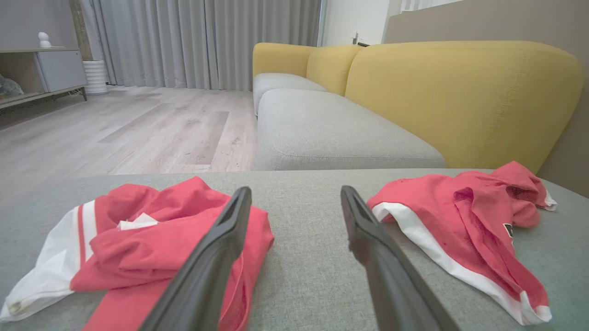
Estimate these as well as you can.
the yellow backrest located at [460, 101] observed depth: 70 cm
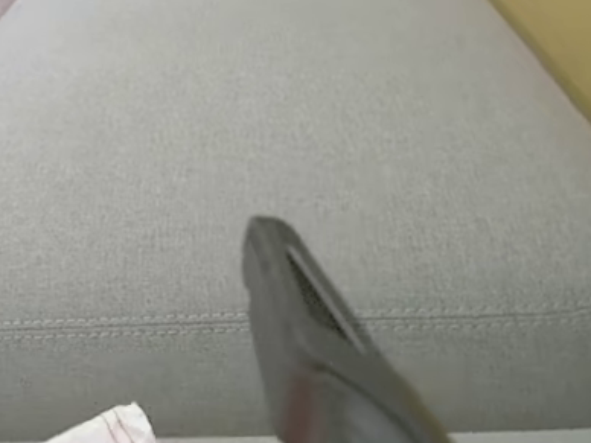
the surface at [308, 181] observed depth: 48 cm
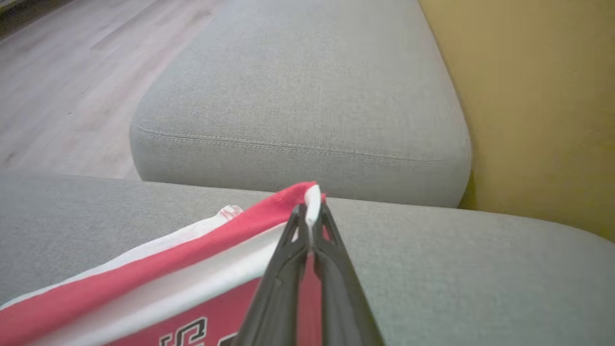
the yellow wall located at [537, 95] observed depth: 29 cm
